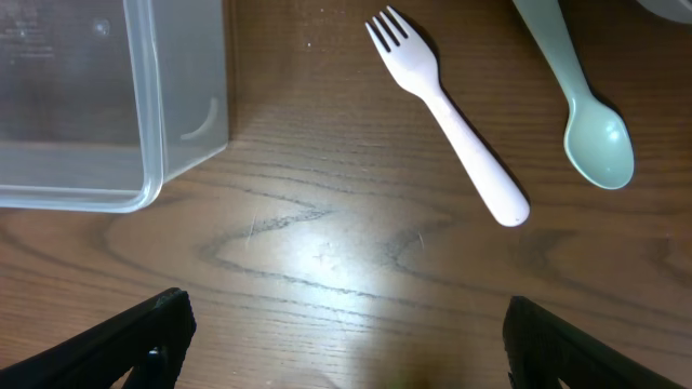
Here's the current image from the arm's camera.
<question>Measured only along the gripper's pointing direction, how far away from the fingertips is the fork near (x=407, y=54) in cm?</question>
<answer>Approximately 14.9 cm.</answer>
<question>Measured only along the gripper's pointing direction, how far away from the fingertips is the spoon in cm?</question>
<answer>Approximately 12.6 cm.</answer>
<question>Is the fork sitting left or right of the fingertips?</question>
<answer>I'd say right.</answer>
<question>What lateral and vertical jog brings the TCP onto the line toward the spoon in cm?</question>
<answer>It needs 15.1 cm to the right and 0.8 cm up.</answer>
